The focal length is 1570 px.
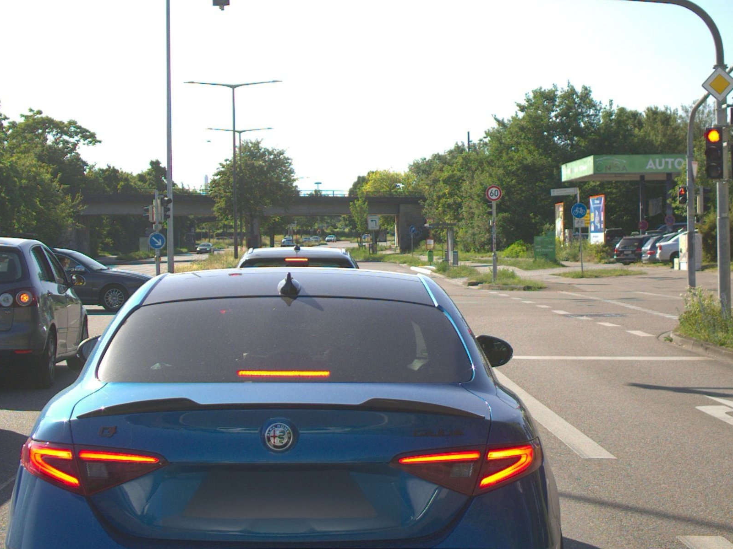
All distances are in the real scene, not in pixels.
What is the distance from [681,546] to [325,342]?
403cm

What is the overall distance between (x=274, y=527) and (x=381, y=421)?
440mm

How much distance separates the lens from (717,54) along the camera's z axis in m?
24.6

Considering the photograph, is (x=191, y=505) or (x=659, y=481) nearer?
(x=191, y=505)

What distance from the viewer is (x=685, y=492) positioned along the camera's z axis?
9844 mm

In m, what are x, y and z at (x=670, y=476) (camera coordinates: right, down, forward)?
(2.03, 1.34, 10.49)

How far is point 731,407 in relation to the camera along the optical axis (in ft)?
49.5

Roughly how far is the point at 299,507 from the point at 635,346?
1930 cm

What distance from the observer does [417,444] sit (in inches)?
181

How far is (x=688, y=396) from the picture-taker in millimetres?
16267

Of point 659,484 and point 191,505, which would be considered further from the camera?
point 659,484

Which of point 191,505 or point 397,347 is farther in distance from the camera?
point 397,347

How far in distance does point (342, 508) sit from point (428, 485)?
0.86ft

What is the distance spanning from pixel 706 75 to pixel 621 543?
17.6 m

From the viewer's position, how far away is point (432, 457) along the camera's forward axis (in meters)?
4.64

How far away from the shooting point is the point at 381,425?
4.57m

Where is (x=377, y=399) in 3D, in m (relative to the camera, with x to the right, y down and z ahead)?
(0.03, 0.39, 4.89)

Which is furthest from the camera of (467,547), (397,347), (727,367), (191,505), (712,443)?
(727,367)

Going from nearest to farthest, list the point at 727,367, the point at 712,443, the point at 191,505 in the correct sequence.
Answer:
the point at 191,505 → the point at 712,443 → the point at 727,367

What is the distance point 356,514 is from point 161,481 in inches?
24.6

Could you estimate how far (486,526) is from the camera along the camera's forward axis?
15.3 feet

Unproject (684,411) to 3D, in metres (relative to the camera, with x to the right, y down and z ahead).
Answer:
(2.99, 1.29, 14.79)

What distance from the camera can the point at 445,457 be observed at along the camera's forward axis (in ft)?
15.3
